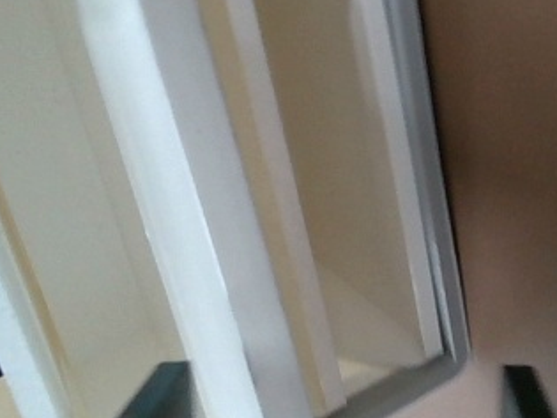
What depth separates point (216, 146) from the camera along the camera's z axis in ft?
0.651

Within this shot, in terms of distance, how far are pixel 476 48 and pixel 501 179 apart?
63mm

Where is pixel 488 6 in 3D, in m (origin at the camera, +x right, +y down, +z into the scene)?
(0.089, -0.086, 0.278)

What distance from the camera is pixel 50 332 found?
1.051 ft

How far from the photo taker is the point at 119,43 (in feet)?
0.681

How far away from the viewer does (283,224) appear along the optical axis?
34.1cm

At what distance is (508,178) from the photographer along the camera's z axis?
30.6 centimetres

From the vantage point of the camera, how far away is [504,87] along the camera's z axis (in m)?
0.286

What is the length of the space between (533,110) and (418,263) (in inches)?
5.13

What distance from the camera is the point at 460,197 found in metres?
0.352

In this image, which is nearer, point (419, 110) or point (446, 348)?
point (419, 110)

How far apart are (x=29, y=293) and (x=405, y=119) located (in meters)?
0.192

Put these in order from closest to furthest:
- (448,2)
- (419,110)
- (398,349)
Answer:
(448,2) → (419,110) → (398,349)

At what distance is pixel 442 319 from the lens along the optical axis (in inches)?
15.61

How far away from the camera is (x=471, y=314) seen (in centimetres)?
38.3

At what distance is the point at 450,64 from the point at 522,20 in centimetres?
6.1

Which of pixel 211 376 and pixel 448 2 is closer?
pixel 211 376

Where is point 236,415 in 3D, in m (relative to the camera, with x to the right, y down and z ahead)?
(-0.014, 0.071, 0.248)

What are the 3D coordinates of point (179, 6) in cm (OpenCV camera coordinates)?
(-2.6, -5.4, 18.5)

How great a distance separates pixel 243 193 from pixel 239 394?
72 millimetres

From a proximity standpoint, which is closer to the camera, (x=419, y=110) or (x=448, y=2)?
(x=448, y=2)

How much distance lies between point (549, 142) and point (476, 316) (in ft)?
0.453

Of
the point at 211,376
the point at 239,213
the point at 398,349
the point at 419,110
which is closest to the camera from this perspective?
the point at 239,213
